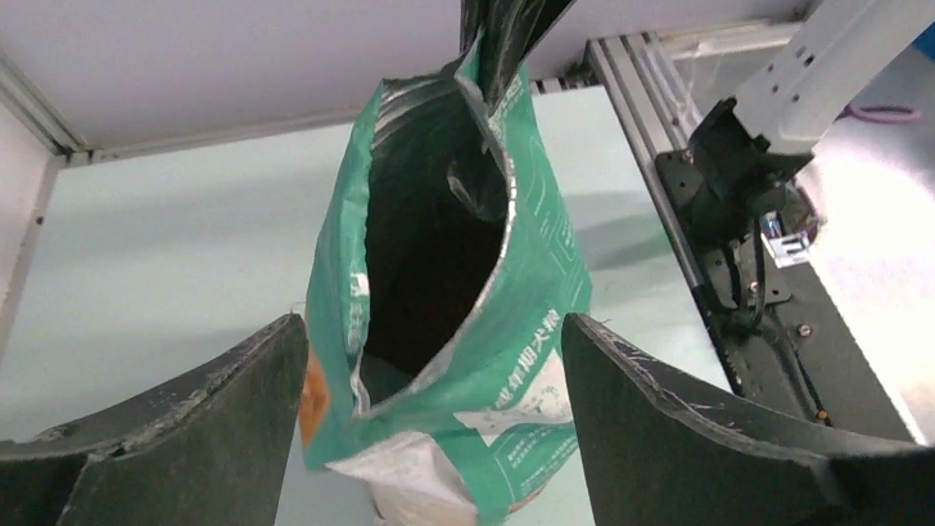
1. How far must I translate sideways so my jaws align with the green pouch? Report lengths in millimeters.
That's 9 mm right.
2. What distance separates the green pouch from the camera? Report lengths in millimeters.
The depth is 256 mm.
